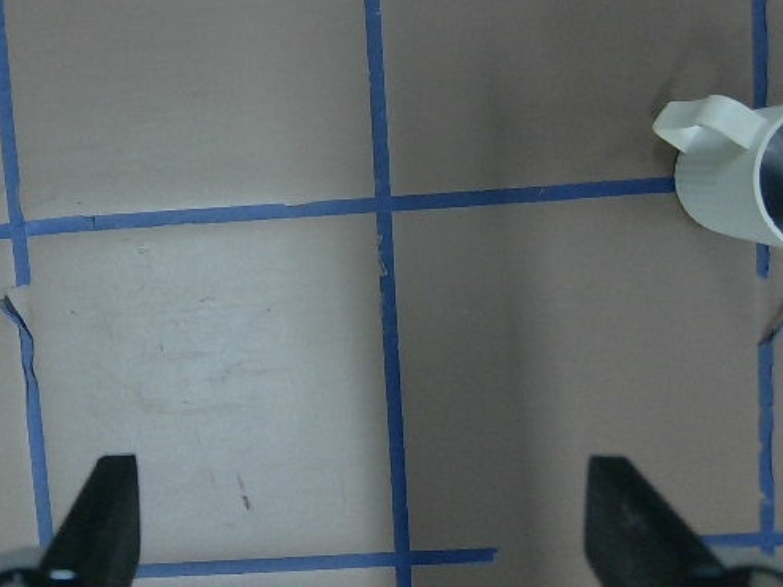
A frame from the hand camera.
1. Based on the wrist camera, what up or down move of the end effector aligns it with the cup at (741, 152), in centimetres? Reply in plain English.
About 6.3 cm up.
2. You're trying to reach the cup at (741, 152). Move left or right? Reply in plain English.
Right, judging by the image.
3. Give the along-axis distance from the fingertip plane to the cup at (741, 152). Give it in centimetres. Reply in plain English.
About 23.3 cm.
